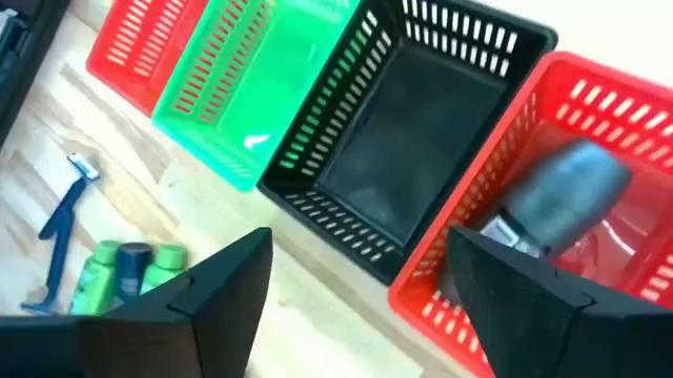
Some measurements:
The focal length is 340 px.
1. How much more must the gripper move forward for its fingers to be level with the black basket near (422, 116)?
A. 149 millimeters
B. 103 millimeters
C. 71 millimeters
A
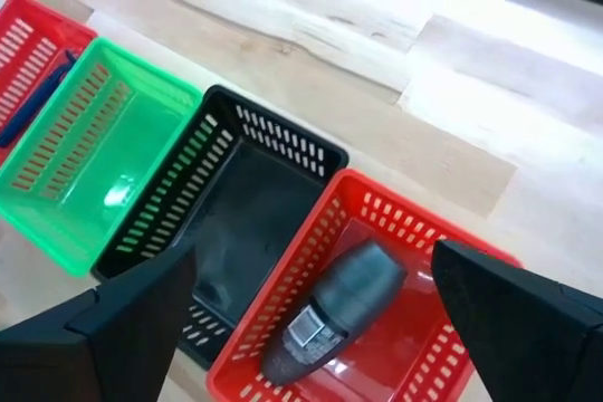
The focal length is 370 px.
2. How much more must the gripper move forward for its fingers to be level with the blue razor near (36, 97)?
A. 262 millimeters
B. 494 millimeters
A
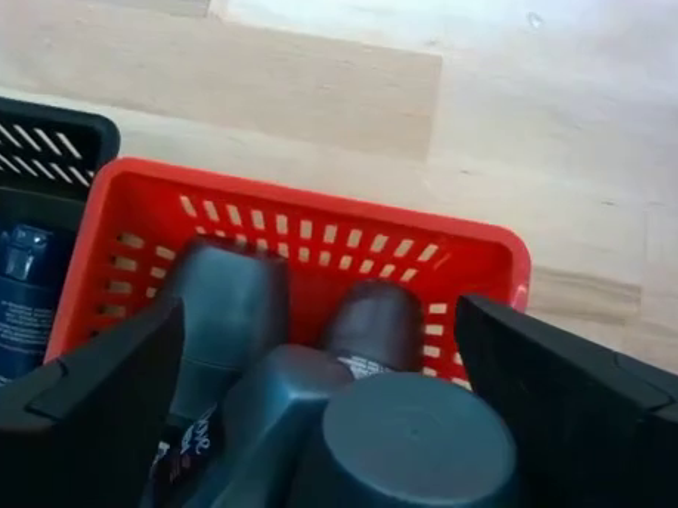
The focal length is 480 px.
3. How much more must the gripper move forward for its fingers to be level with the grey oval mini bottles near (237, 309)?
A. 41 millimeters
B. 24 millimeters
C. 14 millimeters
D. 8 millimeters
B
